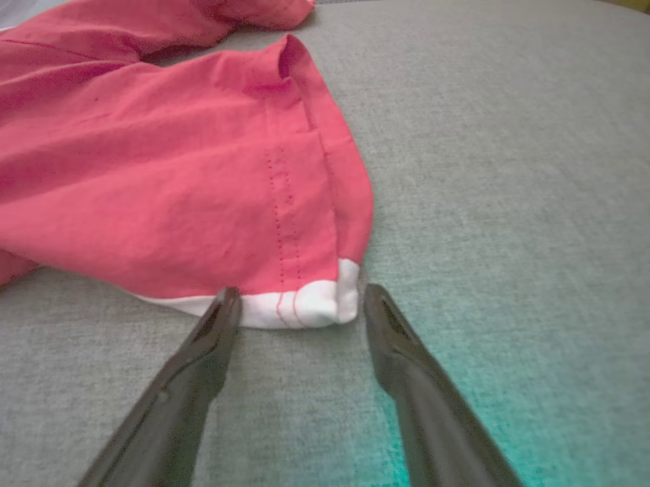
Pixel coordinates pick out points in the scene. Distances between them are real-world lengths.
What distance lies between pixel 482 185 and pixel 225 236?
98 mm

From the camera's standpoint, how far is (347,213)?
0.389 ft

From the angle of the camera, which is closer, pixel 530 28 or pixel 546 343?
pixel 546 343

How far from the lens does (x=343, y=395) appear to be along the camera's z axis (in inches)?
3.45

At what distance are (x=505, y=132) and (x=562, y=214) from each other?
0.048 metres

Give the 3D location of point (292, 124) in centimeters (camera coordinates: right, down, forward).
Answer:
(-1.4, -5.0, 14.5)

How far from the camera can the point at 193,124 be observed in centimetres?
14.3

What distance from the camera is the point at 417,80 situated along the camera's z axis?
0.183 meters

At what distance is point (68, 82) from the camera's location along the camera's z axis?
15.8 centimetres

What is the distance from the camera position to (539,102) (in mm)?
173

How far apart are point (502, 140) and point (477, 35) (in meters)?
0.115

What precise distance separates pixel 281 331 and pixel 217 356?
0.078 feet

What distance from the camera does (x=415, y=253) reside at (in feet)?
0.375

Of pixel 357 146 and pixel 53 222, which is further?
pixel 357 146

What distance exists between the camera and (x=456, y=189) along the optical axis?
0.133 meters

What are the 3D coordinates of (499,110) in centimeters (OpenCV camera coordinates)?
(8.1, -6.2, 16.7)

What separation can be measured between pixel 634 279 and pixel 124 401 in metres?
0.160

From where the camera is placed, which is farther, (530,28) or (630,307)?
(530,28)

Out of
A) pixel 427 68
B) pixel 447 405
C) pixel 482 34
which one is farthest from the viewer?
pixel 482 34

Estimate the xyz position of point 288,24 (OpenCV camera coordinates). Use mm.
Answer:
(-24, -145, 230)

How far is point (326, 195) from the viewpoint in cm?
11.4

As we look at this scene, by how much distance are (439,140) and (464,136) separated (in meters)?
0.012

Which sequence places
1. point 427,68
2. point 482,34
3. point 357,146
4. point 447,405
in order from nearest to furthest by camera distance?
point 447,405 → point 357,146 → point 427,68 → point 482,34
